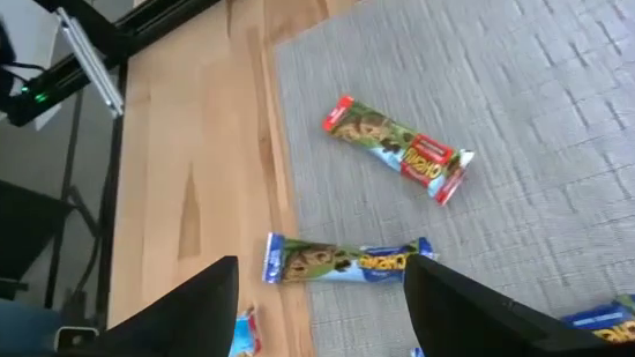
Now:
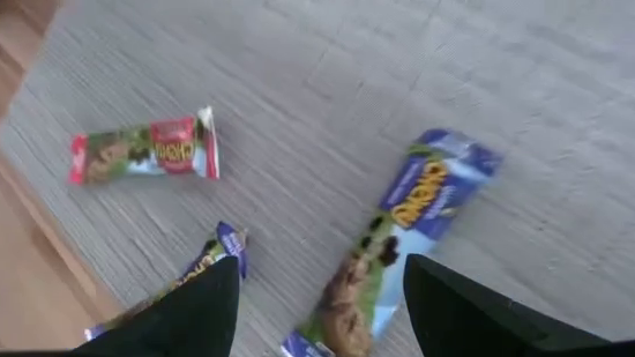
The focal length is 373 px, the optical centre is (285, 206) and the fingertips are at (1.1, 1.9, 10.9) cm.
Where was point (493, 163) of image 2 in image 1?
out of view
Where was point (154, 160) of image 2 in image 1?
[399, 157]
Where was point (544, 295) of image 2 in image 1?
out of view
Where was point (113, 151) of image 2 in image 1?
[372, 131]
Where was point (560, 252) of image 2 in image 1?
out of view
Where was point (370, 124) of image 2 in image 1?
[595, 254]
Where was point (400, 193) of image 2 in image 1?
[589, 323]
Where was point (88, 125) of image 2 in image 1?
[356, 90]
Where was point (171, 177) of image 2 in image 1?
[401, 176]
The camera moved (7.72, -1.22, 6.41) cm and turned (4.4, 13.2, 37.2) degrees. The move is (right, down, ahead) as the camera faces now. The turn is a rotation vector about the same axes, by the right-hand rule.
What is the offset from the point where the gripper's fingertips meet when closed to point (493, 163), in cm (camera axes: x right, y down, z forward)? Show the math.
Match in image 1: out of view, so can't triangulate
Depth by eye ≈ 16.6 cm
Right of the camera = (x - centre x) * depth / focal length = (493 - 285) * 16.6 / 373 = 9.3 cm
Down from the camera = (y - centre y) * depth / focal length = (163 - 206) * 16.6 / 373 = -1.9 cm
From the fingertips = (right, down, depth) - fingertips = (9.3, -1.9, 16.6) - (1.1, 1.9, 10.9) = (8.2, -3.8, 5.7) cm
Between the fingers? no
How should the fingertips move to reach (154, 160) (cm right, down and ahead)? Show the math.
Match in image 1: (399, 157)
Lens distortion: small
With the camera's turn undone = (399, 157) rotated by (-4.4, -13.2, -37.2) degrees = (273, 155)
Disparity in x = 273 - 154 = 119 px
Pixels from centre = 273 - 285 = -12 px
Depth = (focal length * move right - pixels from centre * move ahead) / disparity = (373 * 7.72 - (-12) * 6.41) / 119 = (2879.56 - (-76.92)) / 119 = 2956.48 / 119 = 24.8 cm
Right of the camera = (x - centre x) * depth / focal length = (154 - 285) * 24.8 / 373 = -8.7 cm
Down from the camera = (y - centre y) * depth / focal length = (160 - 206) * 24.8 / 373 = -3.1 cm
From the fingertips = (right, down, depth) - fingertips = (-8.7, -3.1, 24.8) - (1.1, 1.9, 10.9) = (-9.8, -5.0, 13.9) cm
Between the fingers? no
